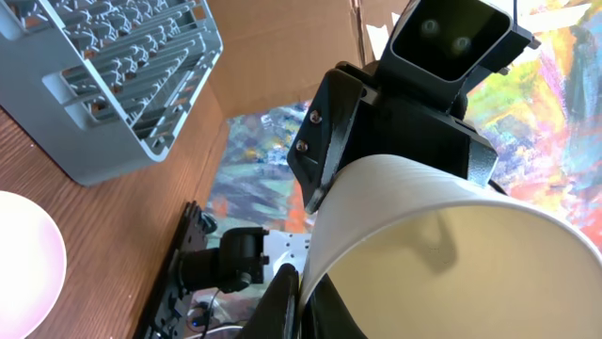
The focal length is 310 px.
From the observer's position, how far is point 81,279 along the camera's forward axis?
34.7 cm

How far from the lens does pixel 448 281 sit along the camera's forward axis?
0.401 ft

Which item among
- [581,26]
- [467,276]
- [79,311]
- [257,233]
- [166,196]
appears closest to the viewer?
[467,276]

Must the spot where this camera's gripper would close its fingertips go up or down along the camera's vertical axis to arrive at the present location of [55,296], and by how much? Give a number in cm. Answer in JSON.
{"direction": "down", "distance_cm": 7.6}

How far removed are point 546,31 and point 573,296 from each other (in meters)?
1.04

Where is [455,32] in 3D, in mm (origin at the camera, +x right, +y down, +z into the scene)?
(75, -67, 147)

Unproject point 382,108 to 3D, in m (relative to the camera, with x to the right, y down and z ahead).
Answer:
(0.045, -0.035, 0.172)

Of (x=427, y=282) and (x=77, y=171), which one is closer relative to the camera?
(x=427, y=282)

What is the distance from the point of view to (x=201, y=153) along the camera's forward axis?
727mm

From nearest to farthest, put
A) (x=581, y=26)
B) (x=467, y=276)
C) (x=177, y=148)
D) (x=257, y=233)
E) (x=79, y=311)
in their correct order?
(x=467, y=276), (x=79, y=311), (x=257, y=233), (x=177, y=148), (x=581, y=26)

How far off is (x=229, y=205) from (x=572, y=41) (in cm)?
118.6

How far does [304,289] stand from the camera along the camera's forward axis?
0.246ft

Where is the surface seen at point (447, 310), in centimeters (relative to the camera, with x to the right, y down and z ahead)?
(5.6, 5.4, 11.8)

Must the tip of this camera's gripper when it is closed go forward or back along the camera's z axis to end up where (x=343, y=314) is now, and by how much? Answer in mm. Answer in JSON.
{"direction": "back", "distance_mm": 32}

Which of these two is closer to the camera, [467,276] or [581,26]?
[467,276]

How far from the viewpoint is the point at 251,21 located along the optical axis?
0.77 meters

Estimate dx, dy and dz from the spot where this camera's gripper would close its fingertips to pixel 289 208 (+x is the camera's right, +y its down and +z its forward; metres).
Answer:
(-0.047, 0.110, 1.063)

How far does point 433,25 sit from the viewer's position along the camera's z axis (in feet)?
0.48

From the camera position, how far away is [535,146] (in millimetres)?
980

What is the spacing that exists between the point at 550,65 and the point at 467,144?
3.225ft

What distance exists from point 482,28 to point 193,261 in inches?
18.33

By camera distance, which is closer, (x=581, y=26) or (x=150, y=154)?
(x=150, y=154)

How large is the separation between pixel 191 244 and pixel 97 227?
7.34 inches

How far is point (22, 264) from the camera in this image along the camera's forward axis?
27.1cm

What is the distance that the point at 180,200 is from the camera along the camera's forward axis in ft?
1.93

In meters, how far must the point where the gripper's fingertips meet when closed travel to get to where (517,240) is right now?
0.07

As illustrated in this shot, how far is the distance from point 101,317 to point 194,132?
1.442ft
